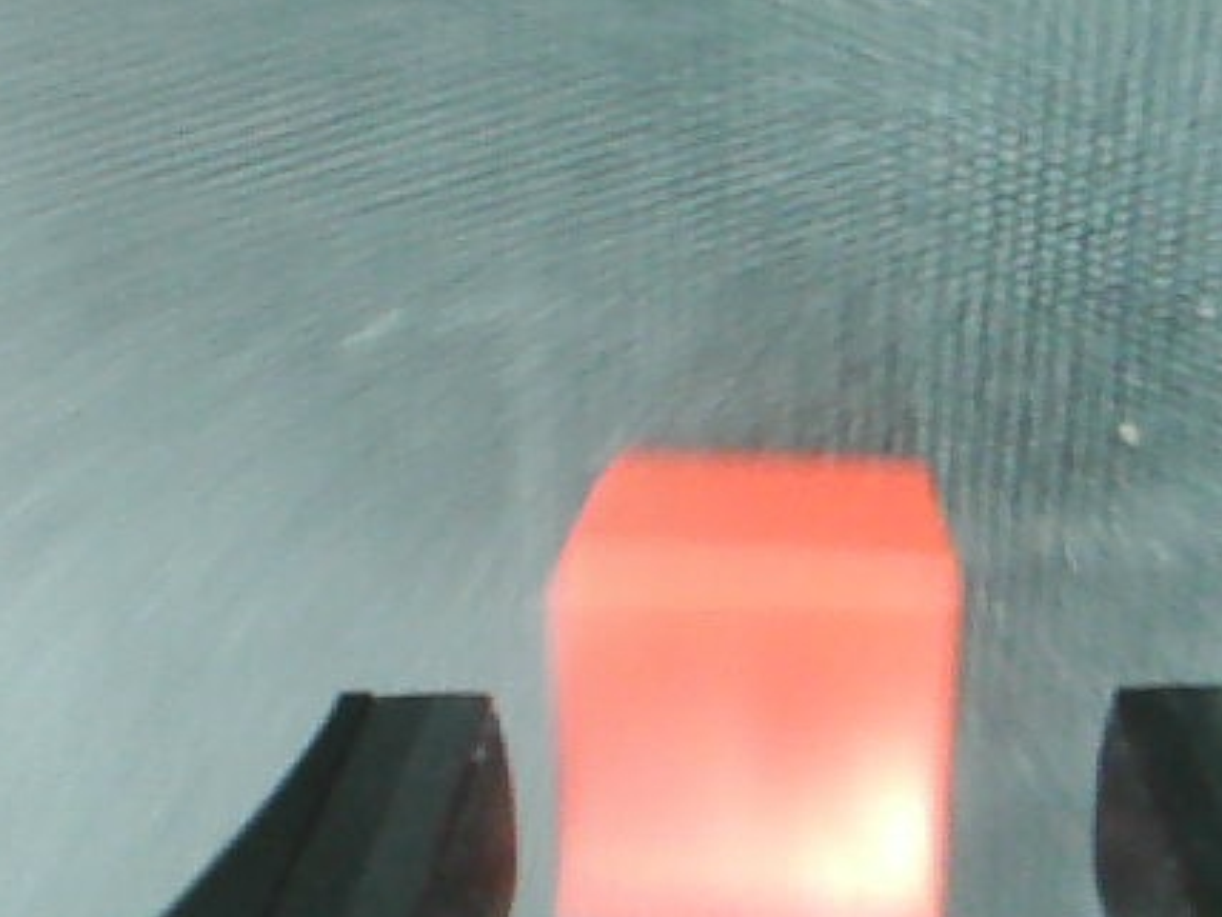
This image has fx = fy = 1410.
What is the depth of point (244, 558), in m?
0.16
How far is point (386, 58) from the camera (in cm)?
14.8
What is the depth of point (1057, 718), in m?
0.17
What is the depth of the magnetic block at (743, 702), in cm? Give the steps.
Physical size ≈ 3.6 cm
Opposite edges: (553, 699), (955, 707)
Size in the image = sqrt((955 - 553)^2 + (707 - 699)^2) = 402 px
Depth = focal length * physical size / size in the image = 1410 * 3.6 / 402 = 12.6 cm
